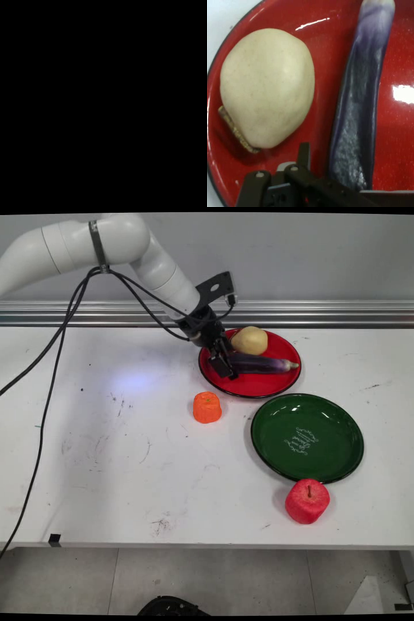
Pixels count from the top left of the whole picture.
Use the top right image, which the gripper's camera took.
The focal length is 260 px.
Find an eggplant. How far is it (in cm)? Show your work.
Pixel: (357, 124)
Edges: (340, 90), (377, 95)
Size in the image = √((377 − 340)² + (95 − 90)²) = 37 px
Actual size ≈ 2.8 cm
Distance from the camera = focal length × actual size / size in the image = 260 × 2.8 / 37 = 19.7 cm
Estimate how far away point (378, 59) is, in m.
0.206
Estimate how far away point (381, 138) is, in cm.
22.8
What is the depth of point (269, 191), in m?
0.118
